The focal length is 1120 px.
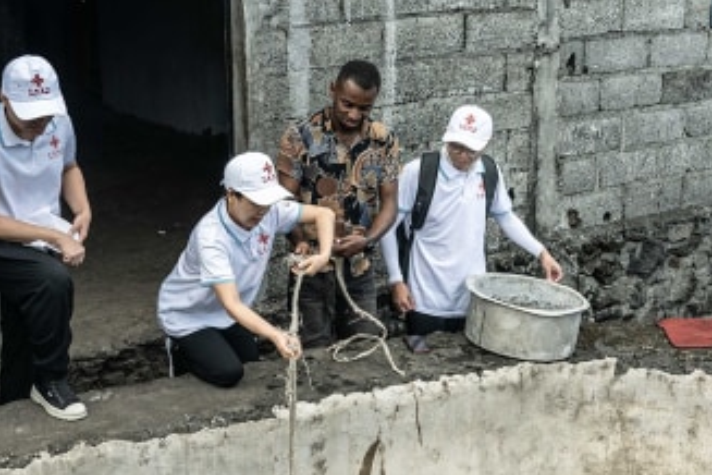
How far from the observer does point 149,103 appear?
10.7 meters

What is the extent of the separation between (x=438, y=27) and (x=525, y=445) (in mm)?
2405

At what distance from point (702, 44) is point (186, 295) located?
13.9ft

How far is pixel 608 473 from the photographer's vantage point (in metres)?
5.39

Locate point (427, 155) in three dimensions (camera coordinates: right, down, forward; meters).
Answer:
(0.34, -0.39, 5.31)

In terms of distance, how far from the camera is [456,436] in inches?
200

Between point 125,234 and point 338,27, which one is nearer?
point 338,27

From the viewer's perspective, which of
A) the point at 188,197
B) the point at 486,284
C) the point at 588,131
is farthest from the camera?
the point at 188,197

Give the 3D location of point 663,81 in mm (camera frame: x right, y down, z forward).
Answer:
(1995, -1011, 7218)

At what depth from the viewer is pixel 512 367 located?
5140 mm

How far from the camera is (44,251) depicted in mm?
4413

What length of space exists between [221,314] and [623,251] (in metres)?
3.43

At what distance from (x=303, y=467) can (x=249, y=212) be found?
44.6 inches

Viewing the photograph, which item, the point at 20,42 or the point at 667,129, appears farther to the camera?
the point at 20,42

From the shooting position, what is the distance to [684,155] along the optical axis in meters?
7.48

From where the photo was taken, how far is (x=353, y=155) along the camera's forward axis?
5.26m

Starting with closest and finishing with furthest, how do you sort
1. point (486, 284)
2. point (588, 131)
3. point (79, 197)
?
point (79, 197)
point (486, 284)
point (588, 131)

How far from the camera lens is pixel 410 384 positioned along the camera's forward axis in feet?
16.3

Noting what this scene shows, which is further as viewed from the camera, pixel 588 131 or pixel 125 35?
pixel 125 35

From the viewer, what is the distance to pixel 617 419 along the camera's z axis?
5313 mm

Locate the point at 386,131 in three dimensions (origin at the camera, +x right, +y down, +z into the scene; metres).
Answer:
(0.15, -0.50, 5.29)

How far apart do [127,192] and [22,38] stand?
4347mm

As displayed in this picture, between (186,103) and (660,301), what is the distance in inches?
184
